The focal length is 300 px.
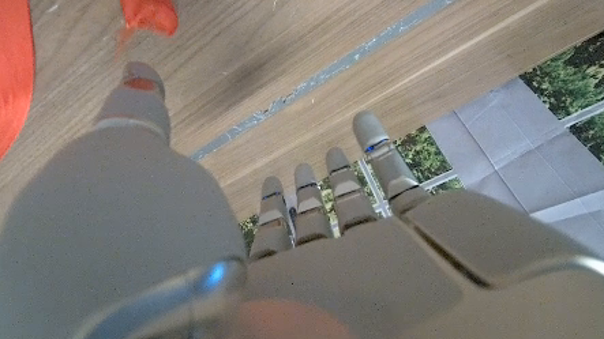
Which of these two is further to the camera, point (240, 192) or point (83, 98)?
point (240, 192)

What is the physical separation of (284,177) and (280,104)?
188 millimetres

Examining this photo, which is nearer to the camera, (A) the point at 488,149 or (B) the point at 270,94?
(B) the point at 270,94

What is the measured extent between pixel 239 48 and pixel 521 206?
1.434 feet

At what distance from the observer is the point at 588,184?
445mm

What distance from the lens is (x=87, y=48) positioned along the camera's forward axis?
18.1cm

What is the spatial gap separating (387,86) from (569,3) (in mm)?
216

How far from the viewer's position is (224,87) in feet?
0.860

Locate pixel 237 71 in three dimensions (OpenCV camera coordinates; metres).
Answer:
(-0.056, -0.077, 0.252)

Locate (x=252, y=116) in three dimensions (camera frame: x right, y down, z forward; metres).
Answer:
(-0.053, -0.052, 0.314)

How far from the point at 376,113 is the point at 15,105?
1.249 ft

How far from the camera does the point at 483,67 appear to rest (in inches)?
16.94

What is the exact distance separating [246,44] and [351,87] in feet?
0.490

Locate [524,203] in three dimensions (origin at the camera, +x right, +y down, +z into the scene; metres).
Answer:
(0.302, 0.042, 0.460)

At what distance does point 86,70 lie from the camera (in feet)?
0.630

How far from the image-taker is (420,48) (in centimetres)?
33.5

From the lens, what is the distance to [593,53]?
492 millimetres

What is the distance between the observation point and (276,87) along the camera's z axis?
0.291m

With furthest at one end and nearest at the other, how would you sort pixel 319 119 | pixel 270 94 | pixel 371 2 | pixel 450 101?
pixel 450 101 → pixel 319 119 → pixel 270 94 → pixel 371 2

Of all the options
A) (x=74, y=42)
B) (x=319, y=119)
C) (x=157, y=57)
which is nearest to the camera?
(x=74, y=42)

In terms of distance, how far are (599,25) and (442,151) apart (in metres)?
0.243

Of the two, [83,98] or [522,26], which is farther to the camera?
[522,26]

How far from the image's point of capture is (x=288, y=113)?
1.106ft
